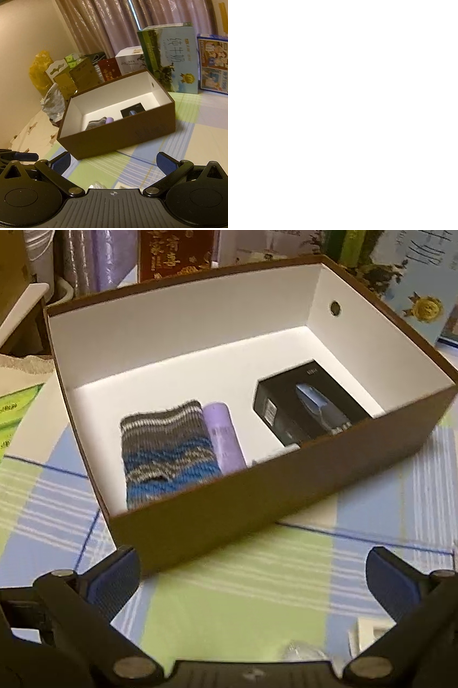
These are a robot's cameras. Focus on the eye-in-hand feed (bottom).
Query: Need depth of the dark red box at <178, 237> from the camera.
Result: 483 mm
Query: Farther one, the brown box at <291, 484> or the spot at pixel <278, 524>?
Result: the spot at pixel <278, 524>
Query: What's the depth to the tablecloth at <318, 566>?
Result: 349 mm
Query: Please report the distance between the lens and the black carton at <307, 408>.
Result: 392 mm
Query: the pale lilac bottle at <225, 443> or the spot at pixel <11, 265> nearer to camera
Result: the pale lilac bottle at <225, 443>
